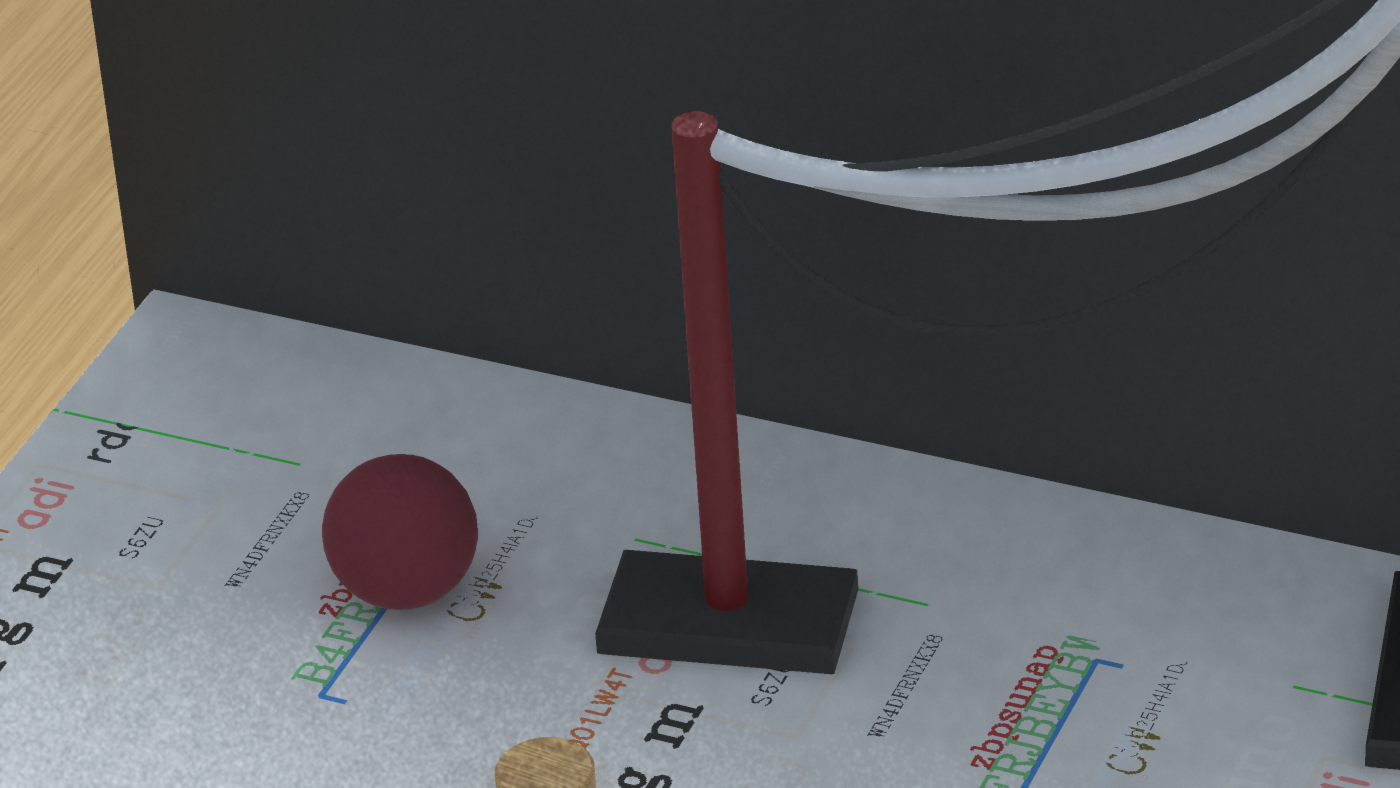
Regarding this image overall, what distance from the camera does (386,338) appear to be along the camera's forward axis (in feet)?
8.422

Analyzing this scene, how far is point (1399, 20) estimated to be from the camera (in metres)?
2.133

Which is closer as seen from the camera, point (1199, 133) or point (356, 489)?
point (1199, 133)

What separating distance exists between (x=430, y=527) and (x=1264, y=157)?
0.409m

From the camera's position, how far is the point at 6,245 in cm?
415.5

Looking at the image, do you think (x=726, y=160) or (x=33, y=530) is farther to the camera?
(x=33, y=530)

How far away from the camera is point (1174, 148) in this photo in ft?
7.176

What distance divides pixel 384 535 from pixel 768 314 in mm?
214

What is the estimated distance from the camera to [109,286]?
410.5 centimetres

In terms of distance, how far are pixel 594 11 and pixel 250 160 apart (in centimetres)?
21.4

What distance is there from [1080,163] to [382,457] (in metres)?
0.361

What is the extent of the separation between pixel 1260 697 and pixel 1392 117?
0.251 meters

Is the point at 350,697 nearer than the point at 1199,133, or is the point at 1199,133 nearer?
the point at 1199,133

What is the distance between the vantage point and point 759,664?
92.92 inches

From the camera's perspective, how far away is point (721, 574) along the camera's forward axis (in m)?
2.360

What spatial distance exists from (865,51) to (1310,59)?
19.9cm

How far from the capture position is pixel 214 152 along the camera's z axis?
2542 mm

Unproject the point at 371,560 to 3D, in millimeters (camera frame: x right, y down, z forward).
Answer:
(-139, 70, 2368)

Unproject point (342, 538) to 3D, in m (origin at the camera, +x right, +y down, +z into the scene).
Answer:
(-0.151, 0.061, 2.374)

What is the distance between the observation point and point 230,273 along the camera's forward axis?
2.583 m

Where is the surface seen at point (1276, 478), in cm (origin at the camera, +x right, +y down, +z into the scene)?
(24.7, 3.6, 240.3)
